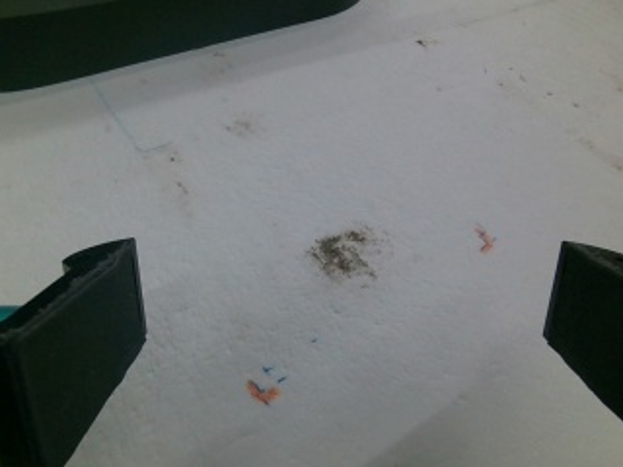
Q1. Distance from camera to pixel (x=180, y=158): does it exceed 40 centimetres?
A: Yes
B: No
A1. B

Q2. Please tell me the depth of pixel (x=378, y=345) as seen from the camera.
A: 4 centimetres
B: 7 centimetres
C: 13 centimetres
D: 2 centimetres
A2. C

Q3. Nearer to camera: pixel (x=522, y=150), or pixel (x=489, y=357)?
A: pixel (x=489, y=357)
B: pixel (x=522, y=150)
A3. A

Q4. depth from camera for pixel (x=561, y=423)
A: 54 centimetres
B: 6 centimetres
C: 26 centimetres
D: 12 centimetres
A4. D

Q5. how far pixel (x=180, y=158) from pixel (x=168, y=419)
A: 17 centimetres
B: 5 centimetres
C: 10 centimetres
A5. C

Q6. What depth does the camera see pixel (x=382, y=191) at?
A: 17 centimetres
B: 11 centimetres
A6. A

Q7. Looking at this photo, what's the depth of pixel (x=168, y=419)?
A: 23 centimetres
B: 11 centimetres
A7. B

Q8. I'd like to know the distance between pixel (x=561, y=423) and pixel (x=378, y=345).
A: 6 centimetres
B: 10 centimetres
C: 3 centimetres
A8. A

